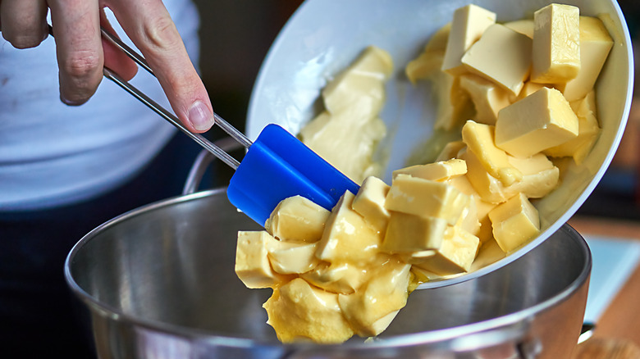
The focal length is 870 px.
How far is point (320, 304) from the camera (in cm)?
41.4
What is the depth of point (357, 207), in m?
0.41
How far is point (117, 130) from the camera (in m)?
0.58
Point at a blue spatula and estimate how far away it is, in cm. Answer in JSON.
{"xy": [262, 159], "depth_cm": 44.4}
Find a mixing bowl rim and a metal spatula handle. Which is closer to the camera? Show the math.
Mixing bowl rim: pixel (273, 343), depth ≈ 34.2 cm
Metal spatula handle: pixel (166, 112), depth ≈ 44.4 cm
Comparison: 34.2 < 44.4
Closer to the camera: mixing bowl rim
